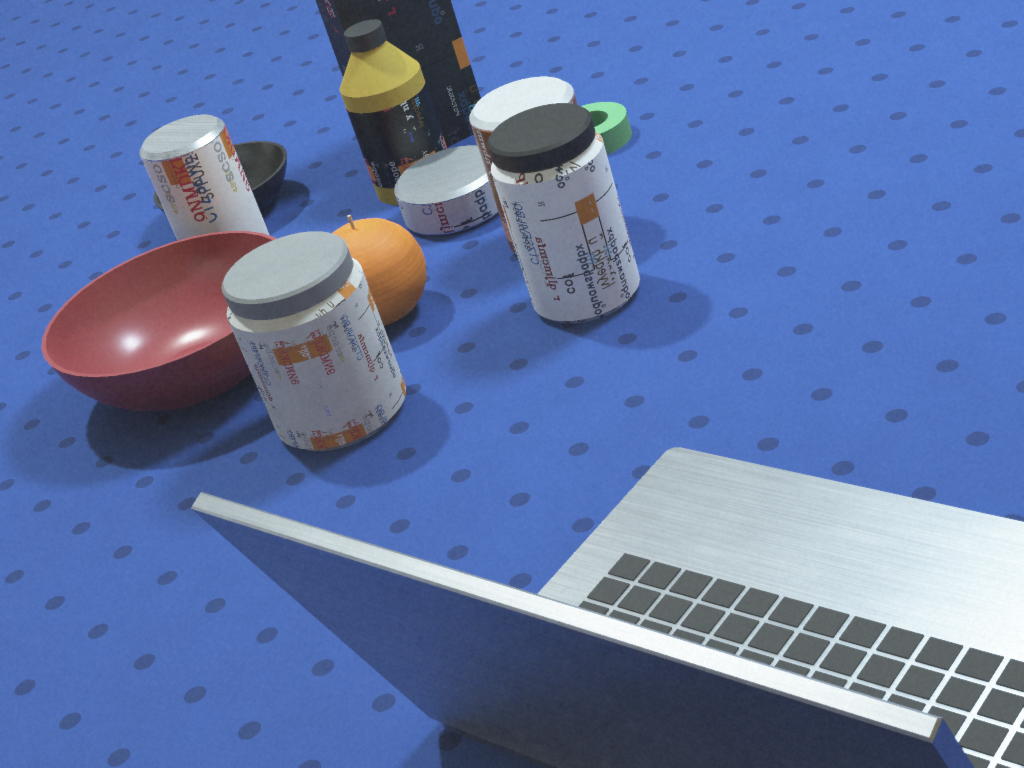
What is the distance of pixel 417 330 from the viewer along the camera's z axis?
3.699ft

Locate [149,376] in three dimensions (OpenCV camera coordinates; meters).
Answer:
(-0.233, -0.005, 1.057)

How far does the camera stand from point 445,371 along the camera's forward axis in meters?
1.073

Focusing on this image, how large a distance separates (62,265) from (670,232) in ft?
1.781

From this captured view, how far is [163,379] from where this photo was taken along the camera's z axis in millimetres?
1060

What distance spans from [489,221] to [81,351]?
0.312m

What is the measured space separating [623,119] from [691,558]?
527mm

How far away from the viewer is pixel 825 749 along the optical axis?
0.515 m

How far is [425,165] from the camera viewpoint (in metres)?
1.262

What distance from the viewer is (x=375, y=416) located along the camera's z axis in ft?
3.358

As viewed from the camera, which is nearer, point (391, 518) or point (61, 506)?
point (391, 518)

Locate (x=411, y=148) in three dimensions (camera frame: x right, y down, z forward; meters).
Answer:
(-0.078, -0.182, 1.273)

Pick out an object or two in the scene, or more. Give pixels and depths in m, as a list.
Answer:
- can (446, 193): 1.212 m
- laptop (713, 583): 0.813 m

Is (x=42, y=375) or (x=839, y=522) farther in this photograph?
(x=42, y=375)

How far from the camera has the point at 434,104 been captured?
1344mm

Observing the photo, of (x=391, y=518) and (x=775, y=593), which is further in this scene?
(x=391, y=518)

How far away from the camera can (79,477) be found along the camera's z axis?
108.9 cm

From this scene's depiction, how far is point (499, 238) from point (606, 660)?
686 mm
